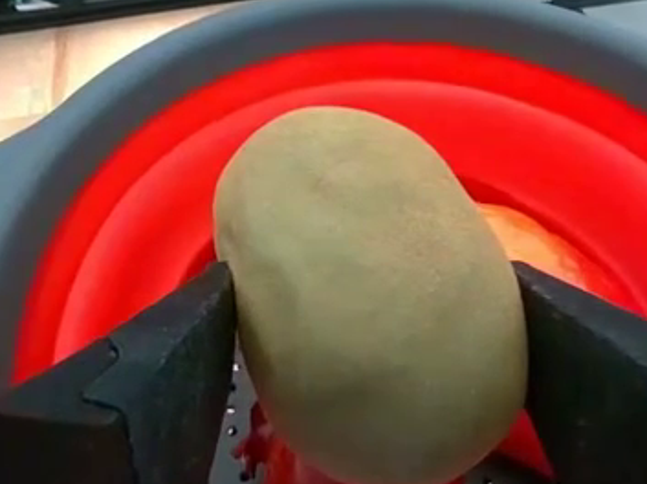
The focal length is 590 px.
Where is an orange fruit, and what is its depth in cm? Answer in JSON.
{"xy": [537, 248], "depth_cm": 15.4}
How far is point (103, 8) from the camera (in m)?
0.547
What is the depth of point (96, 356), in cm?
6.8
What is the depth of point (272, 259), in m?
0.091
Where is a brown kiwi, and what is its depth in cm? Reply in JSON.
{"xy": [371, 318], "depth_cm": 8.3}
